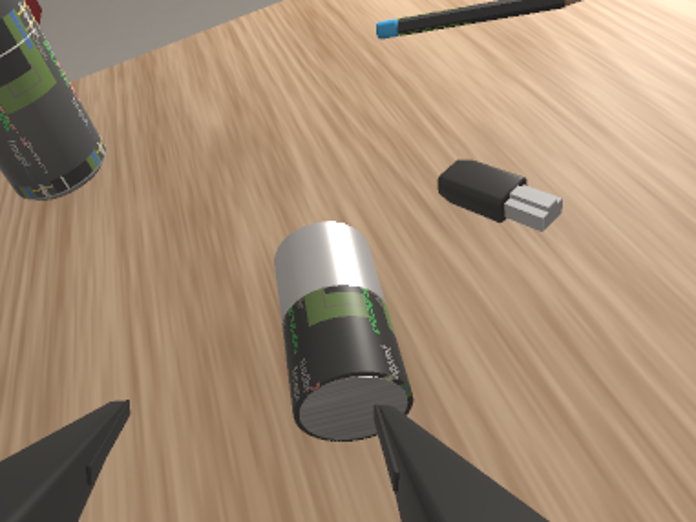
camera range to the battery near 337,334 (centimeters): 17
the pencil near 485,11 vs the spot at pixel 364,418 closest: spot at pixel 364,418
lens-to-plug near 497,194 distance (centimeters): 23
